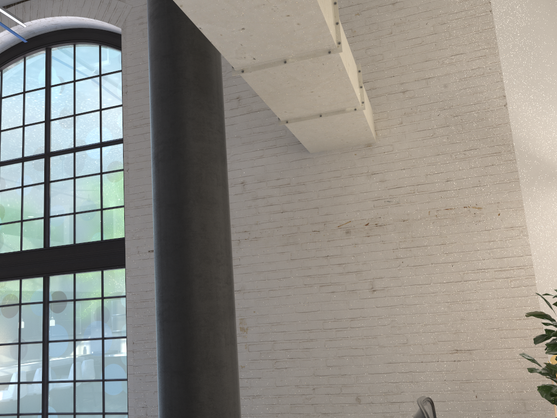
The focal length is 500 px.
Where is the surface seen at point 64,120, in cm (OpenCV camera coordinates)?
(-250, -103, 590)

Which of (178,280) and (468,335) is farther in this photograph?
(468,335)

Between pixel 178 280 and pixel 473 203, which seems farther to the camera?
pixel 473 203

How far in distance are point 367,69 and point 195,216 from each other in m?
2.25

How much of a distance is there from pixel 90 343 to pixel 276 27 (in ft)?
13.6

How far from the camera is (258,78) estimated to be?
302 cm

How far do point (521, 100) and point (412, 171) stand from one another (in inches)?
40.0

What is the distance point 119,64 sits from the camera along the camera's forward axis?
228 inches

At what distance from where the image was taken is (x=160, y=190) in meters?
3.34

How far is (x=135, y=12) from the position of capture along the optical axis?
5433 millimetres

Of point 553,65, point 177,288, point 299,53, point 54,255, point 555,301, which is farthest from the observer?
point 54,255

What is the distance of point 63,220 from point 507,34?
15.8 feet

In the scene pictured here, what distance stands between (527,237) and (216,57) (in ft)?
8.95

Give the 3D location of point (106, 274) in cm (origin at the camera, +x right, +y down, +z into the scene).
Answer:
(-184, 70, 538)

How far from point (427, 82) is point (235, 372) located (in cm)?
288

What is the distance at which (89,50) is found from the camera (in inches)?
234

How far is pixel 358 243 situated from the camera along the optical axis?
429cm

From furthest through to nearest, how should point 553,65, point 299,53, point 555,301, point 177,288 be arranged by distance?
point 553,65 → point 555,301 → point 177,288 → point 299,53

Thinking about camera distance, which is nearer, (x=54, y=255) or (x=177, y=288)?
(x=177, y=288)

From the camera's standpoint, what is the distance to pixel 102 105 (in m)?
5.76

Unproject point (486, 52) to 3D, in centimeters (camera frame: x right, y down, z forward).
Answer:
(174, -131, 423)

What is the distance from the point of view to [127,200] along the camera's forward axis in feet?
16.6

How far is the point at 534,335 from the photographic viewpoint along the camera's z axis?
3766mm
